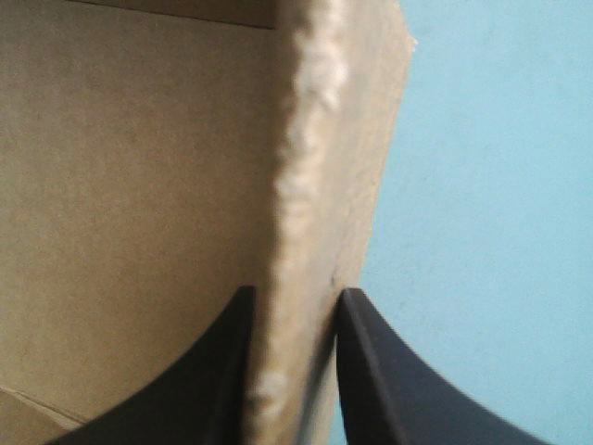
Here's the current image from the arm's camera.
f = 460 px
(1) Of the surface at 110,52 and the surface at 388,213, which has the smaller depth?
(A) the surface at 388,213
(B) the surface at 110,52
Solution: B
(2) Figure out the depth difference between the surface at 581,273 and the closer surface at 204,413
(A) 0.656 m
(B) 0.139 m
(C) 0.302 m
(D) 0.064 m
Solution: C
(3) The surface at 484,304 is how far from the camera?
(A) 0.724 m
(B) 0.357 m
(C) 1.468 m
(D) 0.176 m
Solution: B
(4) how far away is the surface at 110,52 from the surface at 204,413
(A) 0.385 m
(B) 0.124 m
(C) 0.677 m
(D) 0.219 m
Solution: B
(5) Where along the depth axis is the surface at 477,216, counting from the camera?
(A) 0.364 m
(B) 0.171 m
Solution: A
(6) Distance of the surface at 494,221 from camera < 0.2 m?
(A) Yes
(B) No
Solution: B
